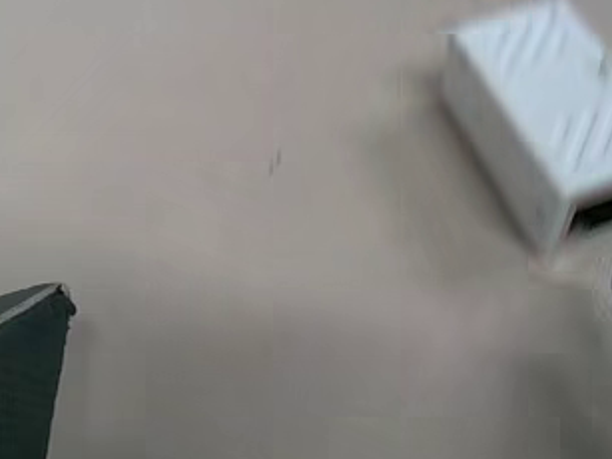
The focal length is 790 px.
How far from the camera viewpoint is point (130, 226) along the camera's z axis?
123mm

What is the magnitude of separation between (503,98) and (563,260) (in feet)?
0.080

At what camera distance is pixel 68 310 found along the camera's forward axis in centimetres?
10.6

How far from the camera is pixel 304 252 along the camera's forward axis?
117 mm

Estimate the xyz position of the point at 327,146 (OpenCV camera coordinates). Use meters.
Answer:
(0.003, -0.013, 0.128)

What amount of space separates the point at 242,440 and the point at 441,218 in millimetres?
44

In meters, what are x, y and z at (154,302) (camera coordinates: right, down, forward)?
(-0.022, 0.011, 0.114)

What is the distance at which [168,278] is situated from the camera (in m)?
0.117

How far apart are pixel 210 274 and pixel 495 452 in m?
0.047

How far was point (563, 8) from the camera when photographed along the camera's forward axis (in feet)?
0.402

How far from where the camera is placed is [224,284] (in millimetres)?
115

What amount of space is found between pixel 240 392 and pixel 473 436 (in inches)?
1.21

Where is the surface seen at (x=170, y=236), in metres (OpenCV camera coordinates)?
(-0.021, 0.001, 0.121)

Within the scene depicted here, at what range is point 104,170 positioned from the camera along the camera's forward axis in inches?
5.14

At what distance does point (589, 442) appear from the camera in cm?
9.6

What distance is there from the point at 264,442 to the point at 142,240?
39mm

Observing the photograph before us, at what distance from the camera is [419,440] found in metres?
0.099
